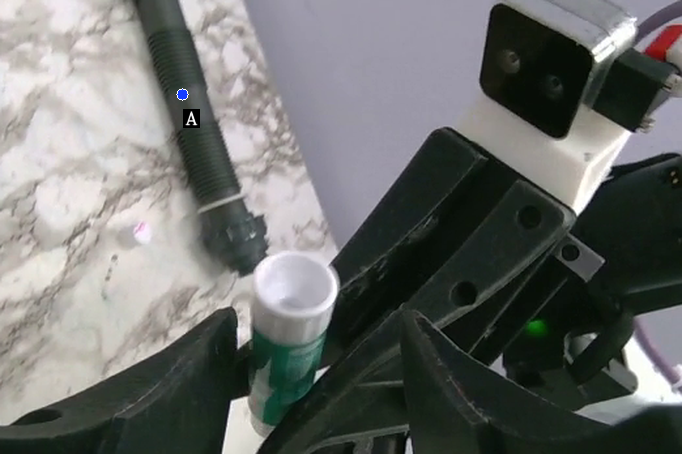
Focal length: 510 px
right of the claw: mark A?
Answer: nope
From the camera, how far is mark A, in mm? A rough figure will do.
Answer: 523 mm
